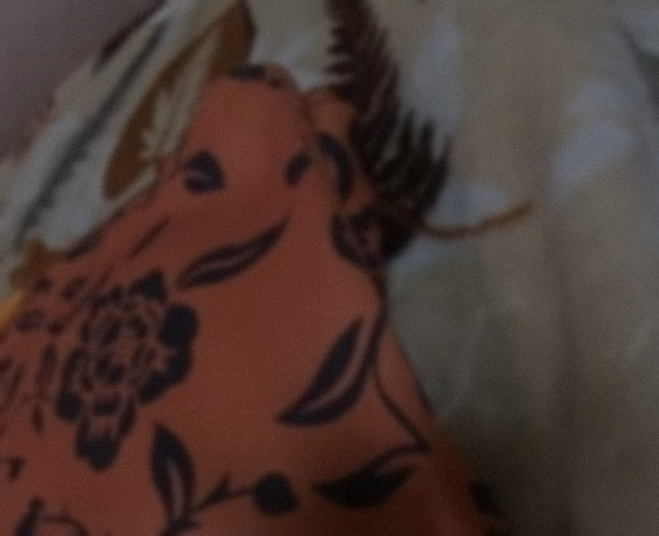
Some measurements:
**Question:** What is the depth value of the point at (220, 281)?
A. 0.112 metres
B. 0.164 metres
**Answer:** B

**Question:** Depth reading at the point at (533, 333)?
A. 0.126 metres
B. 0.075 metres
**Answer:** A

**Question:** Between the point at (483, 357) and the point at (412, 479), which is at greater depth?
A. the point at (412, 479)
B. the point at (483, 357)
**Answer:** B

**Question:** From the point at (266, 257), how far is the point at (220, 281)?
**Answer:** 0.018 metres

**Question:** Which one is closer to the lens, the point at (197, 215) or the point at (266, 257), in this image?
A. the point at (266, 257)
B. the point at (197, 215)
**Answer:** A

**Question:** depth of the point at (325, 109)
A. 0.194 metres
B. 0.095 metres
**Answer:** A

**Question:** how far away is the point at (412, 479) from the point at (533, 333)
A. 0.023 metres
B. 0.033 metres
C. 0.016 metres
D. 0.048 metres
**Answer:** D

